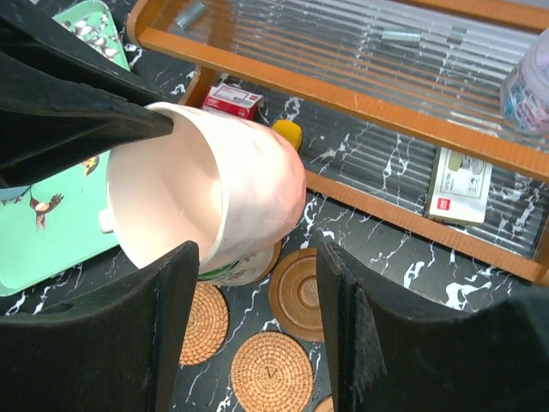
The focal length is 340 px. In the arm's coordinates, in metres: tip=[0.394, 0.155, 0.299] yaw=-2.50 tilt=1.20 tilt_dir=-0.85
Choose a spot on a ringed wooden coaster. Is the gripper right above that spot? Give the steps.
Ringed wooden coaster: pixel (300, 294)
Going straight down, the gripper lands at: (311, 290)
Error right in the image ≈ -0.013 m
Error up in the image ≈ -0.004 m
Image right, in the arm's axes = (cos(yaw), sin(yaw)) = (cos(-2.50), sin(-2.50)) = (-0.801, -0.598)
Image up, in the arm's axes = (-sin(yaw), cos(yaw)) = (0.598, -0.801)
Move = error right * image right + error up * image up = -0.013 * (-0.801, -0.598) + (-0.004) * (0.598, -0.801) = (0.008, 0.011) m
New position = tip + move = (0.394, 0.155) + (0.008, 0.011) = (0.402, 0.166) m
Distance to move = sqrt(0.008^2 + 0.011^2) = 0.014 m
Lined up (within 0.02 m)? 0.014 < 0.02, so yes
